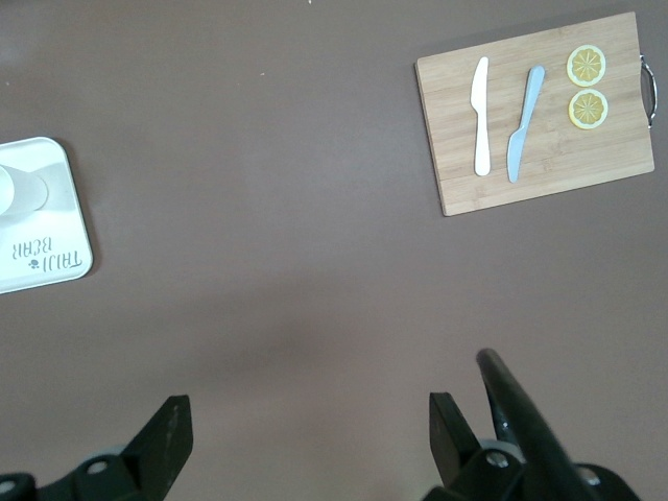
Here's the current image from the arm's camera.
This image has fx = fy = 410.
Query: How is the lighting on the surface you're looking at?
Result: Soft and fairly even, with faint shadows
Query: Is the surface at <539, 48> less than 300 mm away from where the picture was taken? Reply YES or NO.
Result: NO
Query: From the camera, how far is the tray at pixel <47, 235>? Tell me briefly.
Result: About 625 mm.
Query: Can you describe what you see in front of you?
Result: I see a brownish-grey surface with a wooden board holding two table knives and two lemon slices, a white tray with a white cup at the left edge, and dark gripper parts at the bottom.
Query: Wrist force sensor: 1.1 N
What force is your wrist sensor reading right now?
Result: My wrist force sensor reads 1.1 N.
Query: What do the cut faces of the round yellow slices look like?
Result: They show pale segments radiating from the centre, like a sliced lemon, with a yellow rim.
Query: Tell me the distance between the camera and the surface at <621, 167>. Answer in a sentence.
Result: I'd estimate 622 mm.
